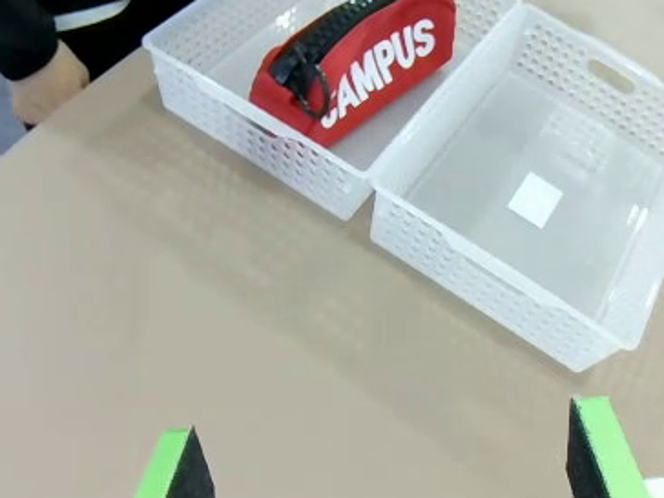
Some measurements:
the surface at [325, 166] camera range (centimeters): 46.3
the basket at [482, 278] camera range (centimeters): 45.5
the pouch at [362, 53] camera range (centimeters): 51.4
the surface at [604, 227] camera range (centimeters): 55.3
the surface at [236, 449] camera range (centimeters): 41.4
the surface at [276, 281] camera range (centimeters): 48.2
